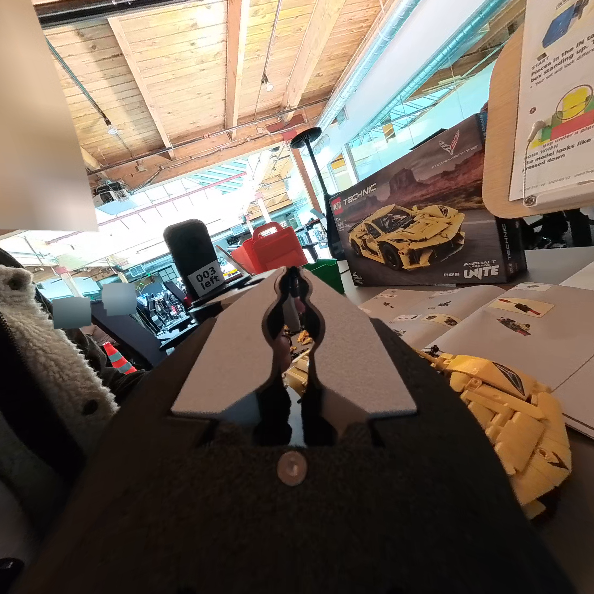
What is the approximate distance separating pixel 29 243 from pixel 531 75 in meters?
7.00

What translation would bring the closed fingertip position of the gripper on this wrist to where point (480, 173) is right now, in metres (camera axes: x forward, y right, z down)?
(0.226, 0.279, -0.172)

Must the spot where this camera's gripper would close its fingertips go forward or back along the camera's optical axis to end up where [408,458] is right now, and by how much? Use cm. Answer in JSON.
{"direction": "back", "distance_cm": 9.8}

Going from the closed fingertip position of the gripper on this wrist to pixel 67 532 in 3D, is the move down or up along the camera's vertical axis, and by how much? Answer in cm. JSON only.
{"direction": "down", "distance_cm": 5.7}

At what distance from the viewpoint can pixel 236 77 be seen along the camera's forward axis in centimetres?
345.7

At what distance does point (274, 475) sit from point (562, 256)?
593mm

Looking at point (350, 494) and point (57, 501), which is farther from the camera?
point (57, 501)

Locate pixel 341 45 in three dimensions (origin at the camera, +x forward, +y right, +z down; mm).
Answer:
(4146, 744, -4182)

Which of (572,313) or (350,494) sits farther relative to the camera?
(572,313)

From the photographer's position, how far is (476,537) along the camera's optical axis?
0.04 metres

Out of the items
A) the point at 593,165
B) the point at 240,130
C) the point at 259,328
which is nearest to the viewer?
the point at 259,328

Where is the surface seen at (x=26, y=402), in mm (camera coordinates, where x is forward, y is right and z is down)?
(208, -225, 88)

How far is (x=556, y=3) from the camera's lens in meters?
0.28

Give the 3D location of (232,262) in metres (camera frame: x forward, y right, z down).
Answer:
(1.214, -0.316, -0.170)

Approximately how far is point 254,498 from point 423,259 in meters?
0.55

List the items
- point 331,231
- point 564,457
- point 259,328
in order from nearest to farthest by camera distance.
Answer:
point 259,328, point 564,457, point 331,231

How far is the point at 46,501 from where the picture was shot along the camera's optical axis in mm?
216

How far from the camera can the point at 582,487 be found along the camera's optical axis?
0.492ft

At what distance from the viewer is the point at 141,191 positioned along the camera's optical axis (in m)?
4.68

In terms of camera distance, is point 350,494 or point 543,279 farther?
point 543,279

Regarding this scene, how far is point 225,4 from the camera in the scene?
2.69m

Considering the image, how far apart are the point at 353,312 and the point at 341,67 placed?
6.42 metres

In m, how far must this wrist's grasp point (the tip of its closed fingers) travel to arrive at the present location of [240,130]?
5.96

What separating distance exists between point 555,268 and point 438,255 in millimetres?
164

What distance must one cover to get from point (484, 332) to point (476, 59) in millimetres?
5424

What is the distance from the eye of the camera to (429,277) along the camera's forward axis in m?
0.52

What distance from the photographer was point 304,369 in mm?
314
